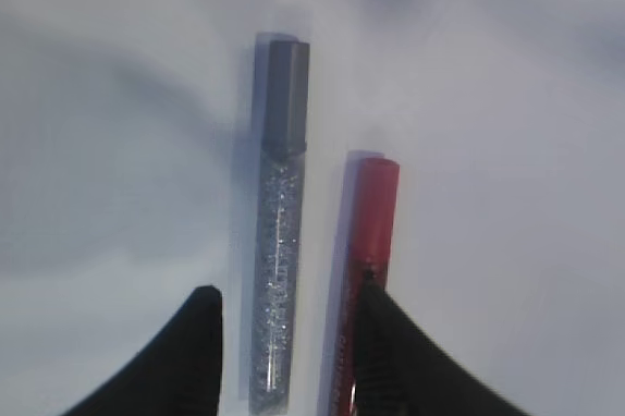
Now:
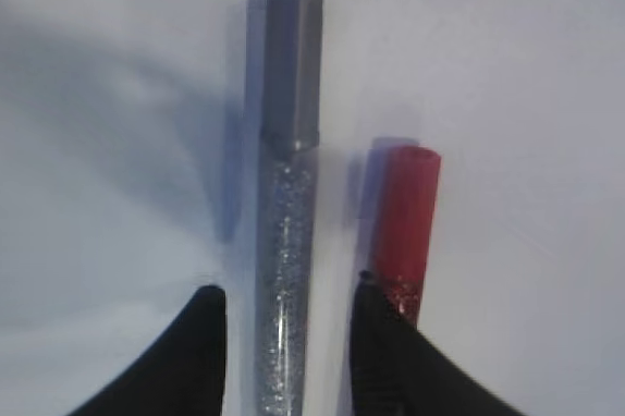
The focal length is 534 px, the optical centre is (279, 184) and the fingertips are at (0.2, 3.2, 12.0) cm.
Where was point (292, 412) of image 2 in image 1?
[282, 372]
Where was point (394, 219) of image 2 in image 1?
[364, 212]
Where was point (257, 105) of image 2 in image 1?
[260, 122]
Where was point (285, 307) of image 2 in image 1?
[278, 280]
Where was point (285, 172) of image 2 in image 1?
[280, 172]
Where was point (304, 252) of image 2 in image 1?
[293, 236]
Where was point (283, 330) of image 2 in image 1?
[276, 299]
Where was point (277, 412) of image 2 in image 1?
[269, 371]
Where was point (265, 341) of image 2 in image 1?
[260, 309]
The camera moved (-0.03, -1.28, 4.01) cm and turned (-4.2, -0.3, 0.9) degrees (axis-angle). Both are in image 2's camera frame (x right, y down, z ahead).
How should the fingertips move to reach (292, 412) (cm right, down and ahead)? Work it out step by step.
Match in image 1: (282, 372)
Lens distortion: small
Without the rotation = (282, 372) rotated by (4.2, 0.3, -0.9) degrees = (287, 329)
Shift in y = 329 − 412 = -83 px
Pixels from centre = 329 − 184 = 145 px
Depth = (focal length × move down − pixels from centre × move ahead) ÷ shift = (534 × (-1.28) − 145 × 4.01) ÷ (-83) = (-683.52 − 581.45) ÷ (-83) = -1264.97 ÷ (-83) = 15.2 cm
Right of the camera = (x − centre x) × depth ÷ focal length = (292 − 279) × 15.2 ÷ 534 = 0.4 cm
Down from the camera = (y − centre y) × depth ÷ focal length = (412 − 184) × 15.2 ÷ 534 = 6.5 cm
Offset = (right, down, depth) − fingertips = (0.4, 6.5, 15.2) − (0.2, 3.2, 12.0) = (0.2, 3.3, 3.2) cm
Between the fingers? no
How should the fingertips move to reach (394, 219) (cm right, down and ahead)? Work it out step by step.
Match in image 1: (364, 212)
Lens distortion: small
Without the rotation = (364, 212) rotated by (4.2, 0.3, -0.9) degrees = (367, 171)
Shift in y = 171 − 219 = -48 px
Pixels from centre = 171 − 184 = -13 px
Depth = (focal length × move down − pixels from centre × move ahead) ÷ shift = (534 × (-1.28) − (-13) × 4.01) ÷ (-48) = (-683.52 − (-52.13)) ÷ (-48) = -631.39 ÷ (-48) = 13.2 cm
Right of the camera = (x − centre x) × depth ÷ focal length = (394 − 279) × 13.2 ÷ 534 = 2.8 cm
Down from the camera = (y − centre y) × depth ÷ focal length = (219 − 184) × 13.2 ÷ 534 = 0.9 cm
Offset = (right, down, depth) − fingertips = (2.8, 0.9, 13.2) − (0.2, 3.2, 12.0) = (2.6, -2.3, 1.2) cm
Between the fingers? no
